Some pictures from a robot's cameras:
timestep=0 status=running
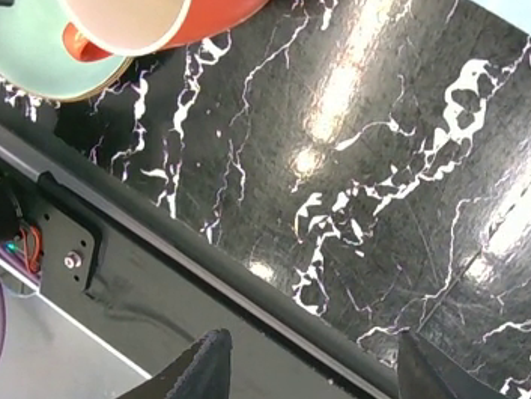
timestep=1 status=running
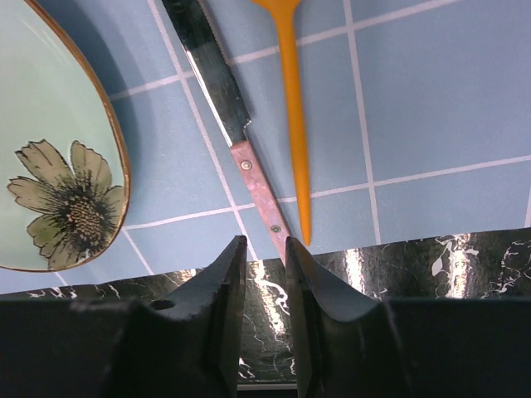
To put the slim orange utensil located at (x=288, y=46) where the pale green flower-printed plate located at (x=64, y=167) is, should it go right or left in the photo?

Left.

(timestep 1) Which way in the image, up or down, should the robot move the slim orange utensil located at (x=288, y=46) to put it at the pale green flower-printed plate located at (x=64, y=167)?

Down.

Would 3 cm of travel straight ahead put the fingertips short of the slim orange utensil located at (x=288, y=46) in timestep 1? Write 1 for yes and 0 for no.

1

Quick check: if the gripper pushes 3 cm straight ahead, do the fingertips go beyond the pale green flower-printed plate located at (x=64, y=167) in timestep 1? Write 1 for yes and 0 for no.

0

